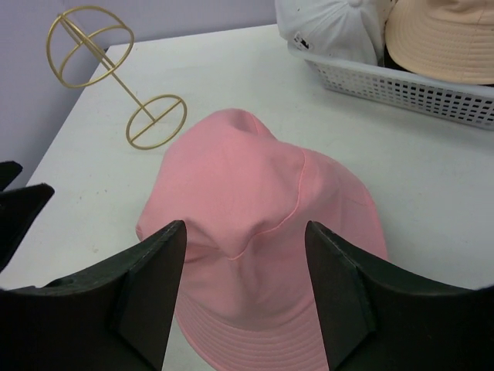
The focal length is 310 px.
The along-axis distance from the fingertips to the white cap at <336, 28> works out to 32.2 centimetres.
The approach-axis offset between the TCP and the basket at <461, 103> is 24.1 centimetres.
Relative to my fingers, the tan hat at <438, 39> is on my right.
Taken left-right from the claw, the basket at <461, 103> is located 27.7 centimetres to the right.
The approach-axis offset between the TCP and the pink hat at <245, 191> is 4.0 centimetres.
